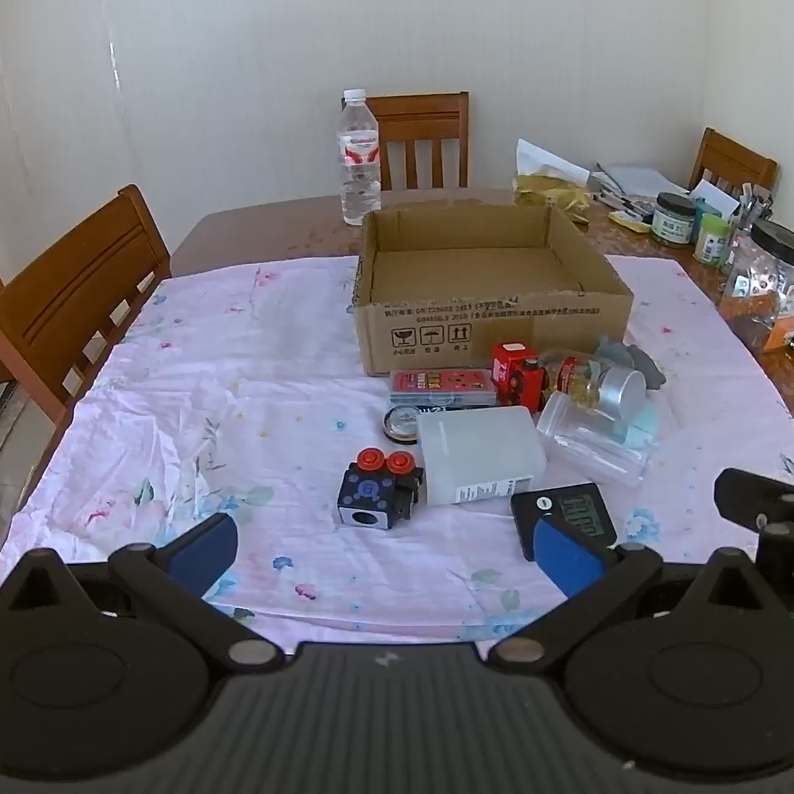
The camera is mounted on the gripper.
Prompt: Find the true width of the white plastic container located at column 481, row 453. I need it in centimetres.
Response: About 8.2 cm, judging by the image.

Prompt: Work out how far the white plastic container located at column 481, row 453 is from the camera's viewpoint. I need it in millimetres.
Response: It's about 298 mm away.

